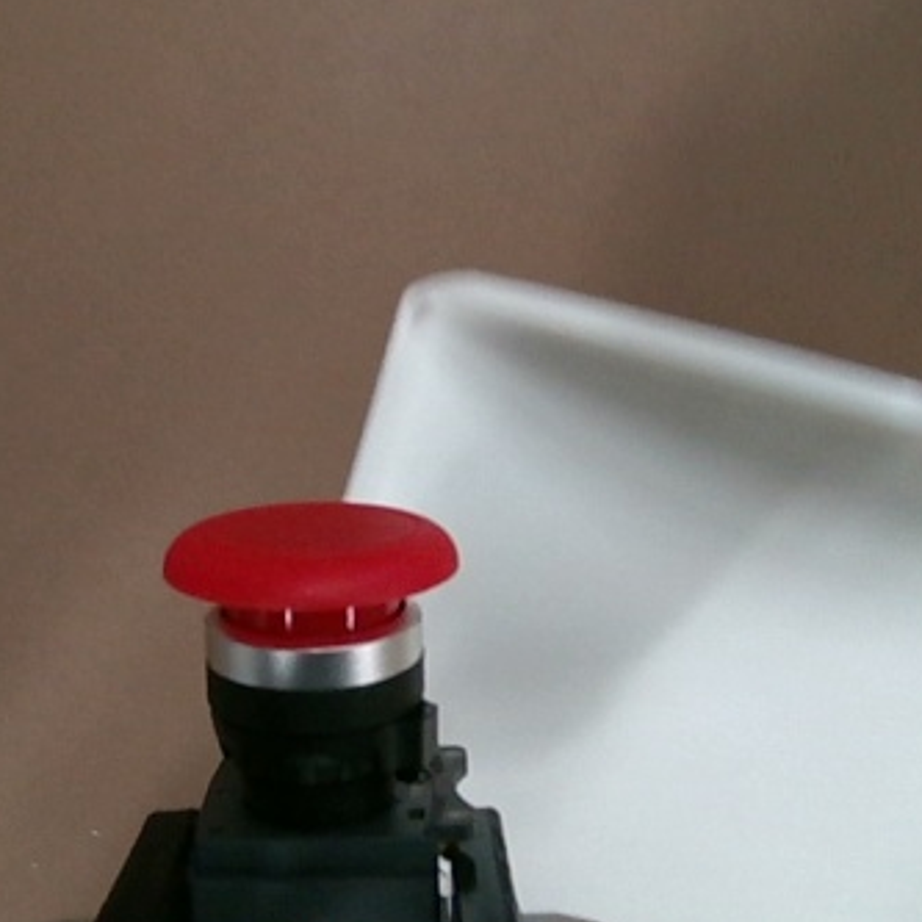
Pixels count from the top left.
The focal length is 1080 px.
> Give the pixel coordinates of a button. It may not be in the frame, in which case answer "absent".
(311, 571)
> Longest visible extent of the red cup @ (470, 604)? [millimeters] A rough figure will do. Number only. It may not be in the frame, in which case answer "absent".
absent
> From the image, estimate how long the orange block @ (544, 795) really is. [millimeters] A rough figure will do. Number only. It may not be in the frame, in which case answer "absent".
absent
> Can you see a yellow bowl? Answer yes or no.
no
